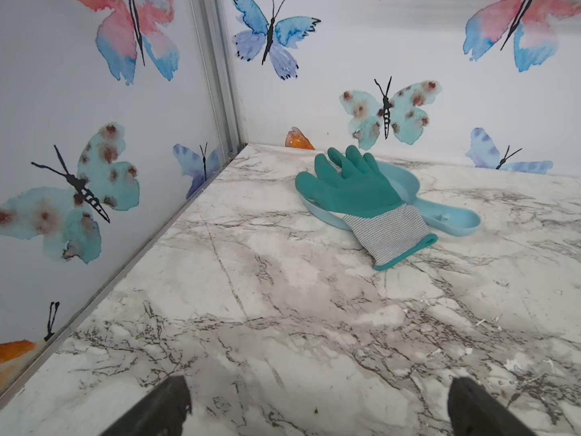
What is the Euclidean distance from the gripper fingertips to the light blue scoop, in cm?
Answer:
23.0 cm
In the left-right direction, how far is the teal glove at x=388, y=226 from the fingers, in cm?
Answer:
Right: 7.2 cm
Along the gripper's pointing direction, would the teal glove lie beyond a 7 cm advance? (yes/no)
Answer:
Yes
